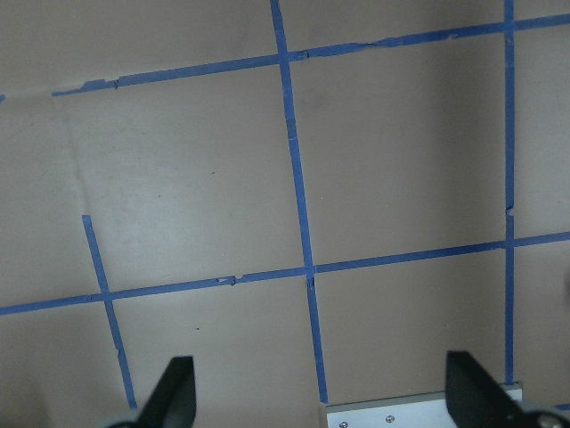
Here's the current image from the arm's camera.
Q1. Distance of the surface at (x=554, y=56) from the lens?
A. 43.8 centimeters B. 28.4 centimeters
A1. A.

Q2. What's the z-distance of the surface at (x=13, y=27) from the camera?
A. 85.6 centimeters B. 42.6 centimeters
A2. B.

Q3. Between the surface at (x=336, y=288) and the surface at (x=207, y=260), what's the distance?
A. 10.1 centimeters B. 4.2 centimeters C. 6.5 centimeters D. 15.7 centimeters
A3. D.

